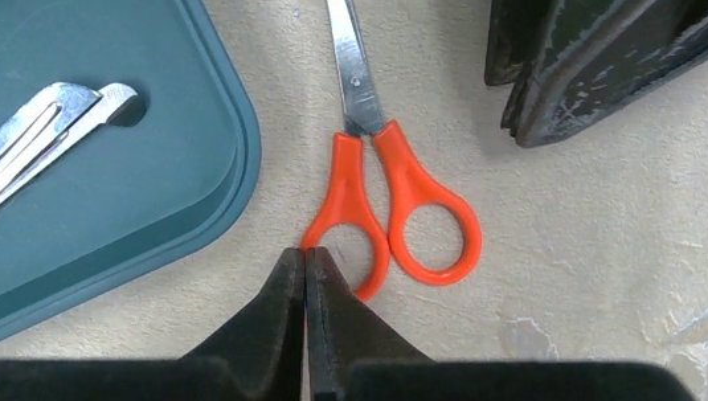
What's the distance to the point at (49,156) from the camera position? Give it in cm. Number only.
13.3
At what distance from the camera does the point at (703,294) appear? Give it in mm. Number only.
174
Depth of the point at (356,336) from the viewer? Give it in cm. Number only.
8.8
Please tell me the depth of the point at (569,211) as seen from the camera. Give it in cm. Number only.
16.2
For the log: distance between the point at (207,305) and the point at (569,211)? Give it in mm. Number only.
102
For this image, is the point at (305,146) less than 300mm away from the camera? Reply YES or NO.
YES.
